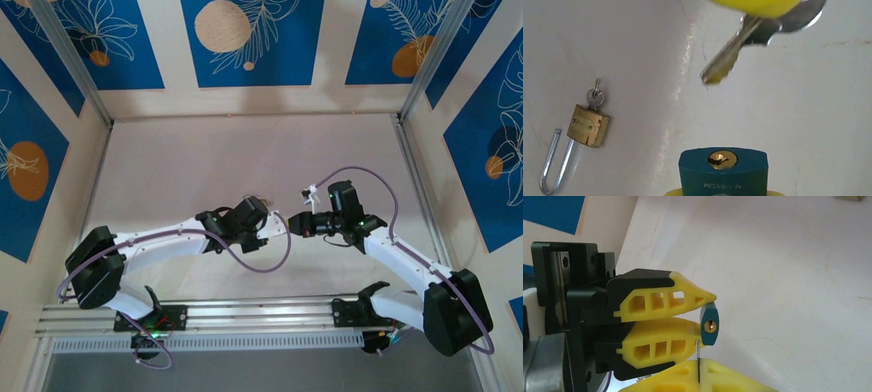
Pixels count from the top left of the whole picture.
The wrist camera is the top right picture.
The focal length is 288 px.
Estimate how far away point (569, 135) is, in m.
0.219
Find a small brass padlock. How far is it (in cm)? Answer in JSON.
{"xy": [588, 126], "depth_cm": 21.2}
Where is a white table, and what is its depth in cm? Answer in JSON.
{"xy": [869, 149], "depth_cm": 16.7}
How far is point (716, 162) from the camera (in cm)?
7.7
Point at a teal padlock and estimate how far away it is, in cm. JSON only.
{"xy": [723, 182], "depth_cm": 7.5}
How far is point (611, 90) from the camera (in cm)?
22.5
